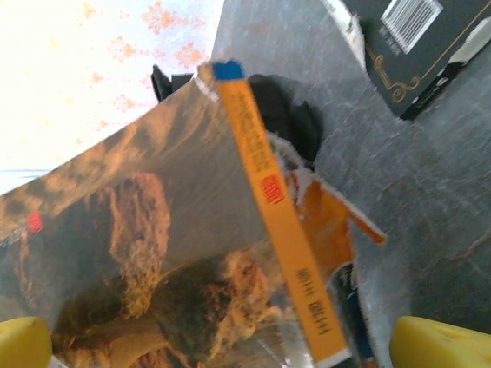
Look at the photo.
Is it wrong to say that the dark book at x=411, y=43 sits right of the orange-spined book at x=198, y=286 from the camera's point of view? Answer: no
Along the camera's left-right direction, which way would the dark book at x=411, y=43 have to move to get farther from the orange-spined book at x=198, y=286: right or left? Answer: right
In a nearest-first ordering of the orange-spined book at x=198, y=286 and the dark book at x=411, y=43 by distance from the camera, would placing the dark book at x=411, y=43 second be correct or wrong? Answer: correct
